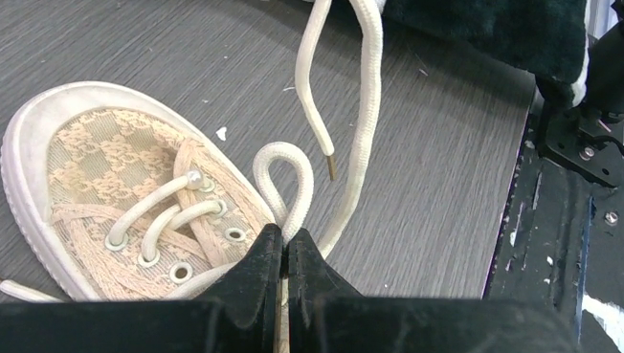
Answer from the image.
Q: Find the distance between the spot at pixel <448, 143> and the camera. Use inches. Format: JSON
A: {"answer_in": 12}
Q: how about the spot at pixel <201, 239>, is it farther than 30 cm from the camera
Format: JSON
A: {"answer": false}
